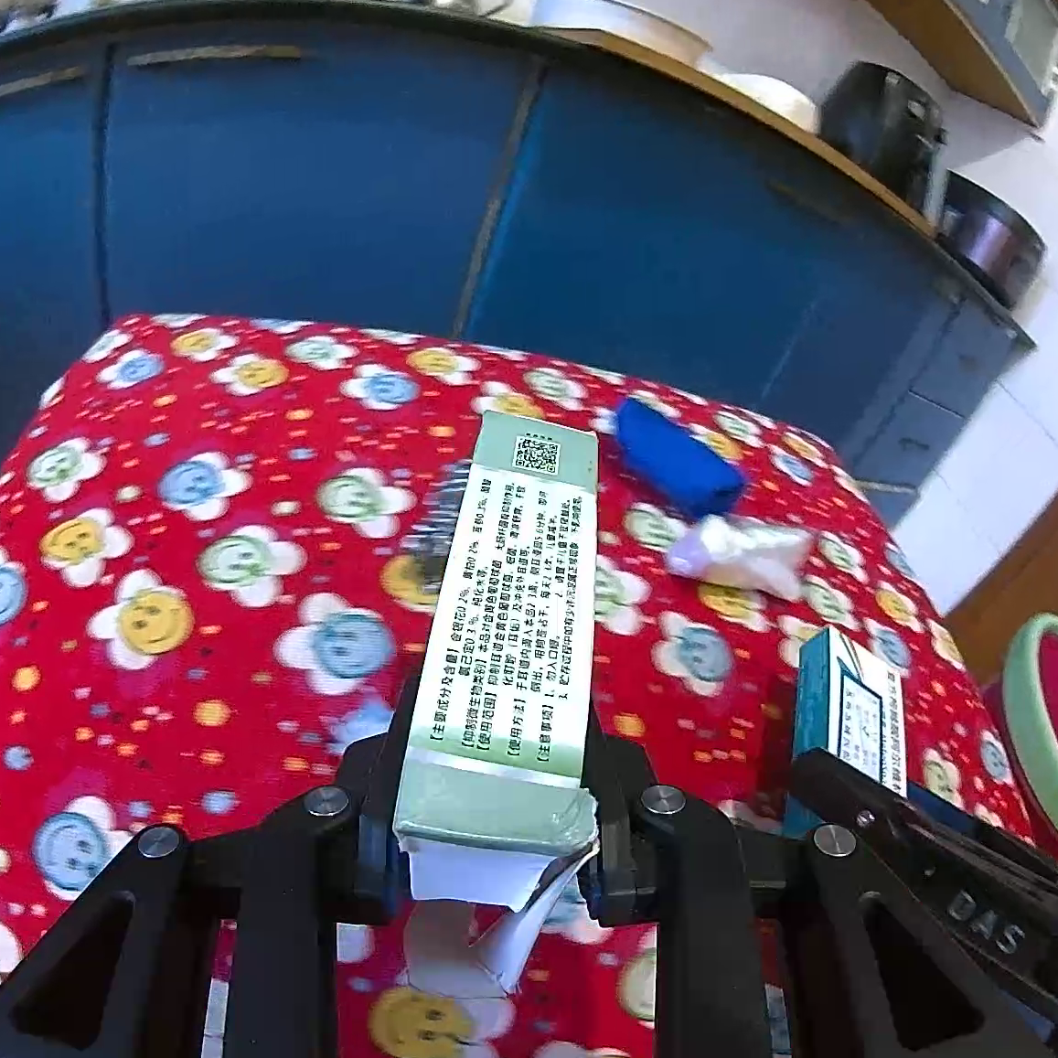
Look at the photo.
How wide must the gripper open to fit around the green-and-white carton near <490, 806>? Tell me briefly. 25 mm, roughly.
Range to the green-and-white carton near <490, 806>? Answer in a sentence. Its depth is about 70 mm.
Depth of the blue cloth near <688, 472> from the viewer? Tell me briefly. Somewhere near 274 mm.
